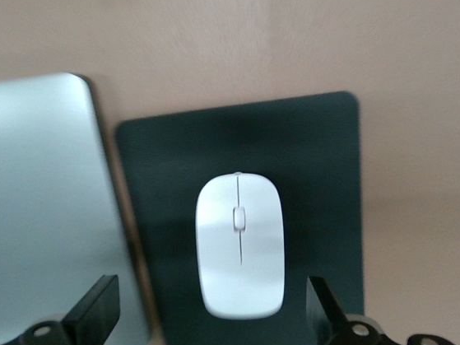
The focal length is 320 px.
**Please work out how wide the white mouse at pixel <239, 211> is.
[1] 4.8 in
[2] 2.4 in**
2

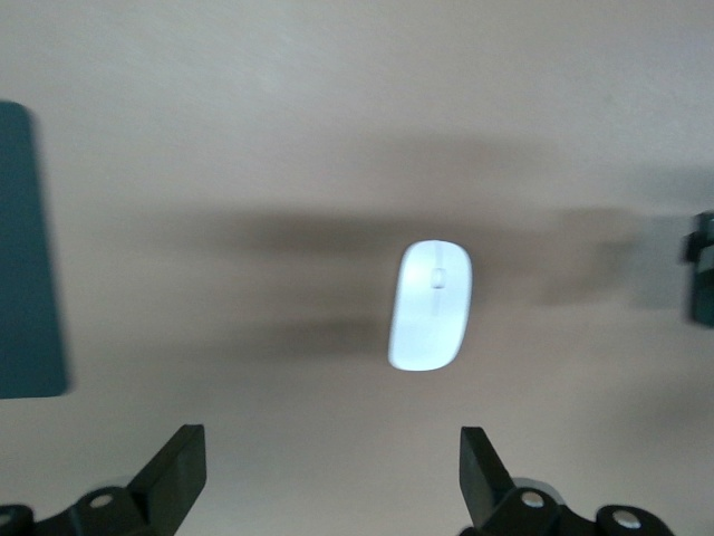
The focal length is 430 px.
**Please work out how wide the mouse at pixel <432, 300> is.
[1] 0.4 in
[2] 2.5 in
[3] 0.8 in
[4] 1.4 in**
2

